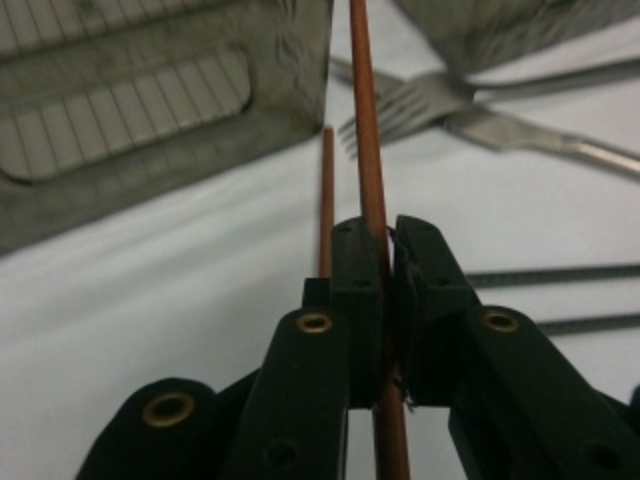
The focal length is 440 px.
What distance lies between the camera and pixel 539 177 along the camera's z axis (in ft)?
0.635

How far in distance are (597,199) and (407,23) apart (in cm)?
13.6

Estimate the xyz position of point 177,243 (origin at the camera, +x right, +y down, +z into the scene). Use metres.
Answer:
(-0.056, 0.001, 0.173)

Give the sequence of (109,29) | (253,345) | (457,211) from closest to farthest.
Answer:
(109,29), (253,345), (457,211)

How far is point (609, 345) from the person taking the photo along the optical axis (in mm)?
159

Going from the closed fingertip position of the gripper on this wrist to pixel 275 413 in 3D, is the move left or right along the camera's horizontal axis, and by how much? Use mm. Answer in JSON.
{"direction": "left", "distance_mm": 21}

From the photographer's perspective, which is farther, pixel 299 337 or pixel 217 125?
pixel 217 125

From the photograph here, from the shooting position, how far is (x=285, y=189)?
0.187m

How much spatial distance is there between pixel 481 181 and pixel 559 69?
0.095 meters

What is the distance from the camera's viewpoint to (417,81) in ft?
0.628

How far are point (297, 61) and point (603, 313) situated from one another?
151mm

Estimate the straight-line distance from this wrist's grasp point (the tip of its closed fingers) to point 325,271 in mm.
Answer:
58

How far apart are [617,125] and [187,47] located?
0.673ft

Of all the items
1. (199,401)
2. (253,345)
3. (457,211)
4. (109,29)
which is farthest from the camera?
(457,211)

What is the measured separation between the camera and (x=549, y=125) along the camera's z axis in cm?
20.8

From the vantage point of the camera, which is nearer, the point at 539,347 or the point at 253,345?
the point at 539,347

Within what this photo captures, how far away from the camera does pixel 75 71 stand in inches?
4.71

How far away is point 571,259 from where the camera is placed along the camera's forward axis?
17.5 centimetres

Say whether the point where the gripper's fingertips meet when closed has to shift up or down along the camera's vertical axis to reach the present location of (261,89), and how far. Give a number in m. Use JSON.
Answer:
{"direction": "up", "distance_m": 0.062}

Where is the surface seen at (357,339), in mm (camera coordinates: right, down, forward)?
(7, 18, 78)

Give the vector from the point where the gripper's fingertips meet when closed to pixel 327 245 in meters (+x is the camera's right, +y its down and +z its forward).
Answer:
(-0.012, -0.006, 0.061)

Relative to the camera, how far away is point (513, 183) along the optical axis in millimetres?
192

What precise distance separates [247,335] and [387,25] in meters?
0.184

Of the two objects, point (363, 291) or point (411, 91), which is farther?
point (411, 91)

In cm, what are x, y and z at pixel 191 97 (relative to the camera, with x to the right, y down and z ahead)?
(-4.3, -4.7, 14.6)

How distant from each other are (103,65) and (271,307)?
93mm

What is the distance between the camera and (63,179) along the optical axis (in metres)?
0.150
